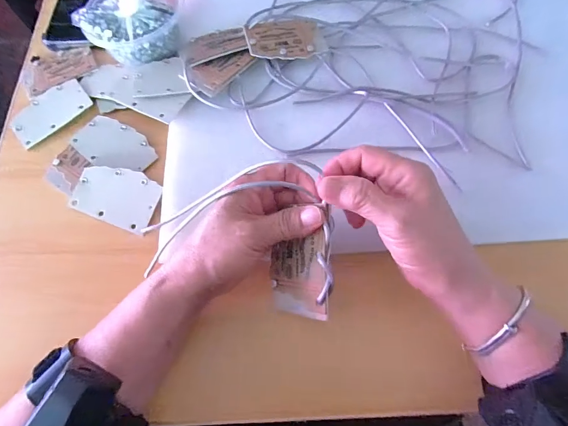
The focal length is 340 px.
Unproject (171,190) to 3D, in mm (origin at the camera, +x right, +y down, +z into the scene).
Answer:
(-106, -21, 323)

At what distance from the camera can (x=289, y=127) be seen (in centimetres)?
35.2

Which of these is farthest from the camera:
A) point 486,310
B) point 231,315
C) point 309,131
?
point 309,131

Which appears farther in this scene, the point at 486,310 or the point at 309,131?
the point at 309,131

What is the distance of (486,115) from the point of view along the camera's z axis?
345 millimetres

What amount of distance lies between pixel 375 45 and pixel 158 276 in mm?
332

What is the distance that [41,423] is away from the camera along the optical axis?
0.187 metres

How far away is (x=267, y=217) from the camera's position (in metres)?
0.245

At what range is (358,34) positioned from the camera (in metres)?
0.386

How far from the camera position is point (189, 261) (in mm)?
244

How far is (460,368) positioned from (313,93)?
28.6 centimetres

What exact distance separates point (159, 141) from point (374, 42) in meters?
0.260

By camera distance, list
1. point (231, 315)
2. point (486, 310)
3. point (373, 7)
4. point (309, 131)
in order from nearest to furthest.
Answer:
point (486, 310), point (231, 315), point (309, 131), point (373, 7)

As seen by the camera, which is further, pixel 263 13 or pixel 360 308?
pixel 263 13

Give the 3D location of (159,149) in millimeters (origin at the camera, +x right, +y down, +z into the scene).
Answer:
(-128, -65, 352)

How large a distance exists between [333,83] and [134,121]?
0.217 metres

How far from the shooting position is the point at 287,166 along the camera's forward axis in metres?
0.262

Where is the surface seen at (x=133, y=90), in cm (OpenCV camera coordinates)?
(-16.1, -13.1, 36.7)

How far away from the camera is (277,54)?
36.4 cm

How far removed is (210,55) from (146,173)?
5.83 inches

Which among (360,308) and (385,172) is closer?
(385,172)

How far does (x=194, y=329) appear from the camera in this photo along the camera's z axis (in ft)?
0.968

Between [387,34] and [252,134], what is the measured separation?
196 mm
